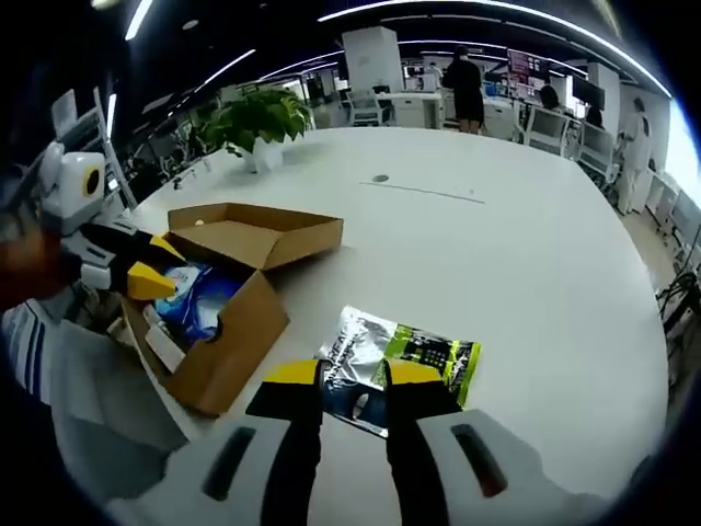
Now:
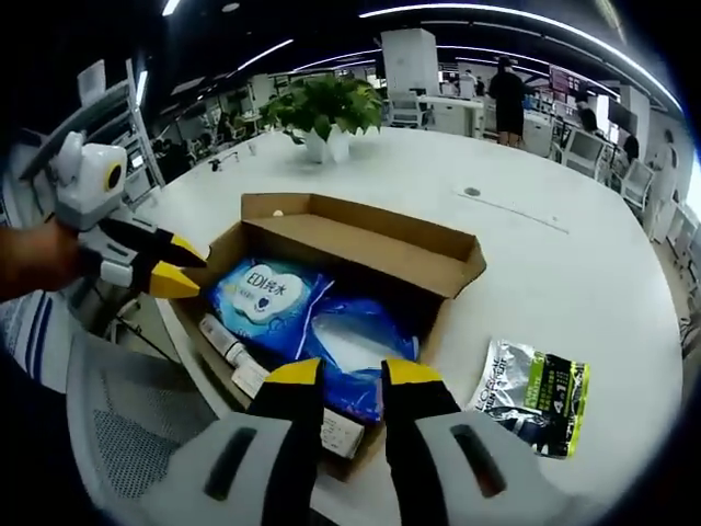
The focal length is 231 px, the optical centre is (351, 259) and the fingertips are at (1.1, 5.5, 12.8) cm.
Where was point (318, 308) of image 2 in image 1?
[199, 289]
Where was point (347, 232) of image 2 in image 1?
[242, 231]
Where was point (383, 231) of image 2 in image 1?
[272, 226]
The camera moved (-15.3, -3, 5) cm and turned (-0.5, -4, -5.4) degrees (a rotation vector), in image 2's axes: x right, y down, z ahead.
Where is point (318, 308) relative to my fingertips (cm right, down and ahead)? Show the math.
Match in image 1: (199, 289)
Lens distortion: too large to triangulate
Estimated depth ≈ 22.9 cm
Right of the camera ≈ -3.4 cm
Down from the camera ≈ 5.0 cm
Offset = (right, down, depth) - fingertips = (-3.4, 5.0, 22.9) - (1.1, 5.5, 12.8) = (-4.5, -0.5, 10.1) cm
If I closed now, would that point be between the fingertips? no
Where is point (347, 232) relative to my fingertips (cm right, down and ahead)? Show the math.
Match in image 1: (242, 231)
Lens distortion: too large to triangulate
Estimated depth ≈ 33.4 cm
Right of the camera = (x - centre x) * depth / focal length = (347 - 351) * 33.4 / 231 = -0.6 cm
Down from the camera = (y - centre y) * depth / focal length = (232 - 259) * 33.4 / 231 = -3.9 cm
Offset = (right, down, depth) - fingertips = (-0.6, -3.9, 33.4) - (1.1, 5.5, 12.8) = (-1.7, -9.4, 20.6) cm
If I closed now, would that point be between the fingertips? no
